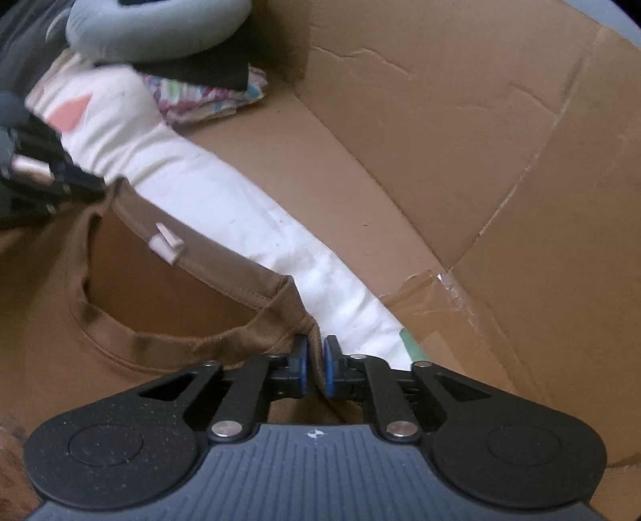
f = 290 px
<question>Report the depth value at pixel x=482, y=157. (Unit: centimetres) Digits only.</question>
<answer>14.8</answer>
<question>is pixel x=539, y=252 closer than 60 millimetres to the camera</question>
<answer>No.</answer>
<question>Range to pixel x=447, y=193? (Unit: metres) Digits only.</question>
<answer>0.185</answer>
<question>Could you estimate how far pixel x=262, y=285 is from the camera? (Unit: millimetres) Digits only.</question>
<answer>147</answer>
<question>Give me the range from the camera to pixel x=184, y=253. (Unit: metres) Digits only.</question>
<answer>0.155</answer>
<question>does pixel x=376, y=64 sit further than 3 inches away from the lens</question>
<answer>Yes.</answer>
